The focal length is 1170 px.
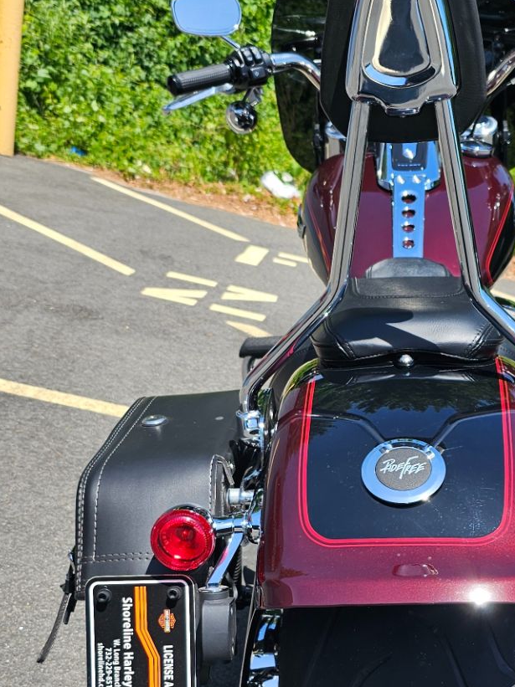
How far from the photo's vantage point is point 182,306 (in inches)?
303

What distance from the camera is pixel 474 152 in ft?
11.1

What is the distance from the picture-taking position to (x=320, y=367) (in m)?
2.39

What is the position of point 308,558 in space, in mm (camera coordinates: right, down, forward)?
(83, 357, 1921)

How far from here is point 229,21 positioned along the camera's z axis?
3.29 metres

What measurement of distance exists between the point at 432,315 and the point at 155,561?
761 mm

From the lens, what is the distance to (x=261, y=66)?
3.37m

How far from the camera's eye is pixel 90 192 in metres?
11.1

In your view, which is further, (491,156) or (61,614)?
(491,156)

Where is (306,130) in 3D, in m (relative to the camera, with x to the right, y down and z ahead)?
(0.17, -0.70, 4.02)

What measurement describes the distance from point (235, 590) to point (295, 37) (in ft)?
7.10

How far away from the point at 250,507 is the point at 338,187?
2.84 ft

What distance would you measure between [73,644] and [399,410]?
6.05 ft

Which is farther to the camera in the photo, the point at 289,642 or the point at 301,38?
the point at 301,38

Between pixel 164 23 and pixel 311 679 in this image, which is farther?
pixel 164 23

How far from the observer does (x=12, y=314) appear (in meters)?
6.92

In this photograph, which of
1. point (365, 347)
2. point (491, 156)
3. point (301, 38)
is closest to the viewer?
point (365, 347)

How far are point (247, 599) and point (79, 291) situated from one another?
521 centimetres

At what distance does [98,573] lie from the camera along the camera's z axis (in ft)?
7.48

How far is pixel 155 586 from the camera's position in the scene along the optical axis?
7.08 ft

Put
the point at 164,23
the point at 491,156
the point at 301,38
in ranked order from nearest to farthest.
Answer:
the point at 491,156 → the point at 301,38 → the point at 164,23

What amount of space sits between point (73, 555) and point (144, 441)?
0.96ft

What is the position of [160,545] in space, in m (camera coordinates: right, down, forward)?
(-0.18, 0.37, 2.14)
